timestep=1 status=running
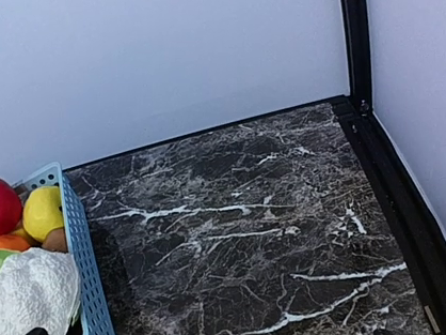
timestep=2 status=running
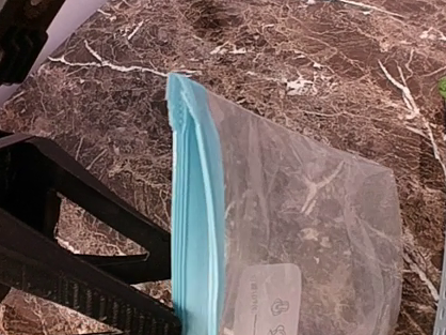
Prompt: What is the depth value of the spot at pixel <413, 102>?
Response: ~324 millimetres

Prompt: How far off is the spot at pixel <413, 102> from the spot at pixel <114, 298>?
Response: ~335 millimetres

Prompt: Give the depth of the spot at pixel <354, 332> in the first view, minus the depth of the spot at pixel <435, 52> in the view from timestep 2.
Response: -54 millimetres

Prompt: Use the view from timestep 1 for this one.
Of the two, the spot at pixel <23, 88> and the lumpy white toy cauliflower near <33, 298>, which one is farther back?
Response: the spot at pixel <23, 88>

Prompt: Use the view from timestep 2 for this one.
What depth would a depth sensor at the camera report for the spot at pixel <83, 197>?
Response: ~136 millimetres

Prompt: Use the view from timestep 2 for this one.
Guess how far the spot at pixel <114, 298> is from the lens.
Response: ~85 millimetres

